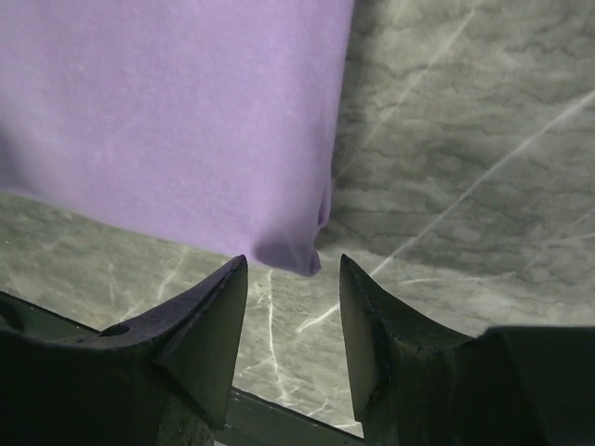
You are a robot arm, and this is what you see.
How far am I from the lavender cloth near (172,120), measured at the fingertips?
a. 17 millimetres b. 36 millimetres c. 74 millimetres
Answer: c
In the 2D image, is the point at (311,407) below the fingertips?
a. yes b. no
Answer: a
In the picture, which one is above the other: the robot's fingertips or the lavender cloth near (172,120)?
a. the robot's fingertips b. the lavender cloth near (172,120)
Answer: b
